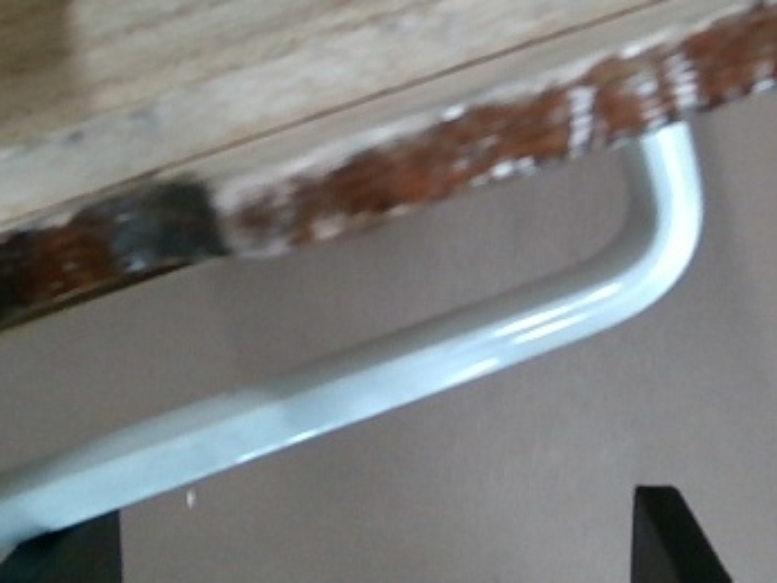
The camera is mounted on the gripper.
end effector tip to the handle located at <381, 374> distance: 5 cm
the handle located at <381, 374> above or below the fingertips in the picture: above
